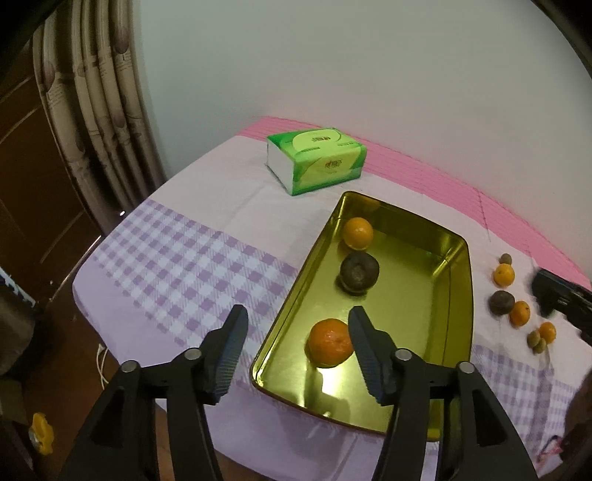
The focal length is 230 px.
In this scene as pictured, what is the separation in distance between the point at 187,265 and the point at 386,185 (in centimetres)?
33.3

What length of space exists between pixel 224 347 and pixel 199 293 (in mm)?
162

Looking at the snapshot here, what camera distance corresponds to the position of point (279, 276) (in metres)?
0.242

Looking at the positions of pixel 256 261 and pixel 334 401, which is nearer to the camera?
pixel 334 401

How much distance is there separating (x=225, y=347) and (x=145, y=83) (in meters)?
1.062

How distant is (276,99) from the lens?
49.5 centimetres

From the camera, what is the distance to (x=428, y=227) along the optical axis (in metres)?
0.249

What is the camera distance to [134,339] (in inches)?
7.26

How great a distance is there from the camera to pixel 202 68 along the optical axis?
0.481 metres

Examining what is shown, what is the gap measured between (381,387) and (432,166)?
1.723 feet

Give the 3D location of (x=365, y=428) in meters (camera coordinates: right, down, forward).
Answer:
(0.047, 0.124, 0.117)

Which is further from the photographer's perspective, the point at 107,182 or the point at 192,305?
the point at 107,182

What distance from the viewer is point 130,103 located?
0.611 meters

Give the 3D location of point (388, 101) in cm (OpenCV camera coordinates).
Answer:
(19.7, -32.1, 38.4)

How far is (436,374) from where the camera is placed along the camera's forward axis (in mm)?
65

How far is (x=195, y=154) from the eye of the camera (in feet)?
2.569

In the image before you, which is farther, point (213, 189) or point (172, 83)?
point (172, 83)

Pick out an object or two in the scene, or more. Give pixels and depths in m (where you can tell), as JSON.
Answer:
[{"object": "lilac checked cloth", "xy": [177, 266], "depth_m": 0.243}, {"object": "pink strip", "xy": [444, 174], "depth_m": 0.420}, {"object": "dark brown fruit", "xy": [359, 273], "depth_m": 0.222}, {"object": "gold metal tray", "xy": [459, 296], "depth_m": 0.207}, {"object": "curtain", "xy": [100, 111]}, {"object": "green tissue pack", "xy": [316, 159], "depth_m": 0.296}]
